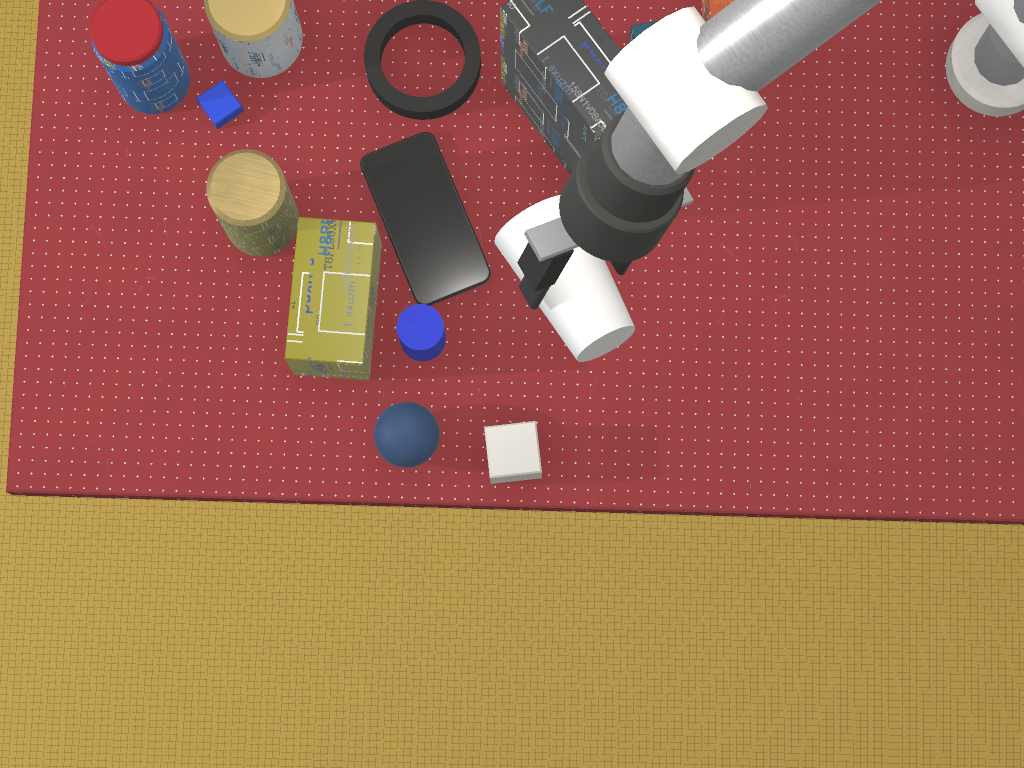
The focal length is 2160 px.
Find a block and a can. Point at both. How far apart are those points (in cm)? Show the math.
Block: at (513, 452), depth: about 183.1 cm
Can: at (253, 202), depth: about 178.8 cm
Offset across the image: about 30.0 cm
Depth offset = 183.1 - 178.8 = 4.3 cm
Total distance = sqrt(offset across the image^2 + depth offset^2) = sqrt(30.0^2 + 4.3^2) = 30.3 cm
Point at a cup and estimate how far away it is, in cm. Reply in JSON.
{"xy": [575, 292], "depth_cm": 150.3}
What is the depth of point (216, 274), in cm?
190.2
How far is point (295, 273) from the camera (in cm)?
181.8
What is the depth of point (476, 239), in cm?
189.9
